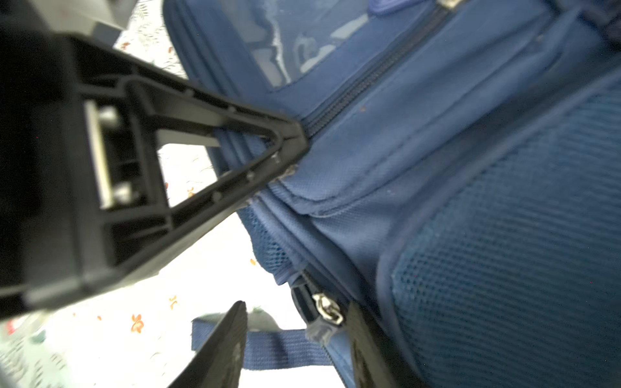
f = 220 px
- Which is further into the scene, the metal zip slider located at x=327, y=314 or the surface at x=256, y=318?
- The surface at x=256, y=318.
- camera to the surface at x=456, y=60 distance pls
- 90 mm.
- How far from the camera would you say the surface at x=332, y=373 is?
- 169 mm.
- Which is further off, the surface at x=125, y=340 or the surface at x=448, y=50?
- The surface at x=125, y=340.
- Tell me how far it is between the surface at x=256, y=318 and the metal zip slider located at x=327, y=314.
- 125 mm.
- Does the gap between the lens and the surface at x=203, y=13 exceed 76 mm? Write 1 for yes and 0 for no.
- 1
- Let me know the depth of the surface at x=340, y=208.
- 89 mm.
- Tell me how far it is between the surface at x=332, y=373 and the surface at x=448, y=50.
- 208 mm.
